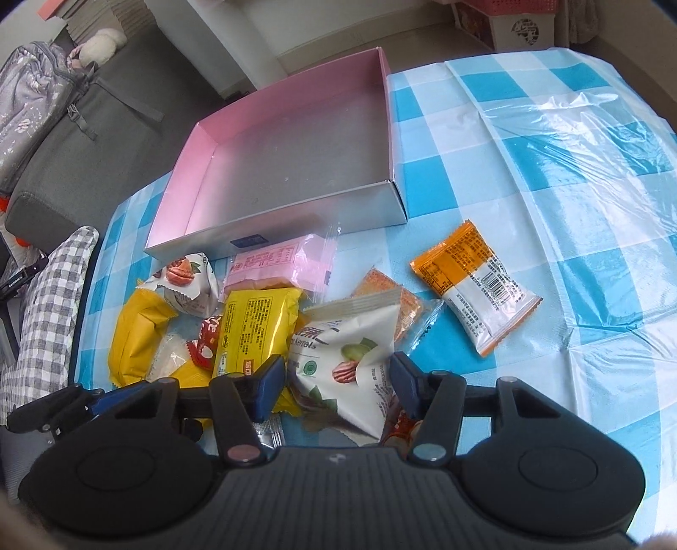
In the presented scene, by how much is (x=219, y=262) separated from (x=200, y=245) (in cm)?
3.2

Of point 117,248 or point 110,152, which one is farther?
point 110,152

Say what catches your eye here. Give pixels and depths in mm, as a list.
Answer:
- orange-and-white packet [474,283]: 171 mm
- white kernel packet [347,351]: 136 mm

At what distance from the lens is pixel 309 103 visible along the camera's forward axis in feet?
1.04

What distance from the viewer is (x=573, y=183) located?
174mm

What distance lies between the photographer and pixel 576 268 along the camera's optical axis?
0.16 meters

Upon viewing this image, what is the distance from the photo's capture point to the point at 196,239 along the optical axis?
0.819 feet

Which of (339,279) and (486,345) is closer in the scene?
(486,345)

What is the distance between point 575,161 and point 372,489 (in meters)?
0.26

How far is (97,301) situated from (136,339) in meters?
0.21

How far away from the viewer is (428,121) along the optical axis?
247 millimetres

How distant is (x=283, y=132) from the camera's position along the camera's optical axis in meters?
0.32

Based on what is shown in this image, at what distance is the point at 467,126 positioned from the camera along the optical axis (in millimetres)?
228

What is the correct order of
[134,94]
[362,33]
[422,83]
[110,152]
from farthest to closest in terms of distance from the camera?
[362,33], [134,94], [110,152], [422,83]

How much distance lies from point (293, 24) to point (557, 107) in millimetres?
1094

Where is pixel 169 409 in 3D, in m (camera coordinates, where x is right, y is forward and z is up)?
(-0.044, 0.071, -0.033)

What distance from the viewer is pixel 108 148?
499 millimetres

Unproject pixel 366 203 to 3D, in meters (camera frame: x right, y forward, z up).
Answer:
(0.020, 0.198, 0.054)
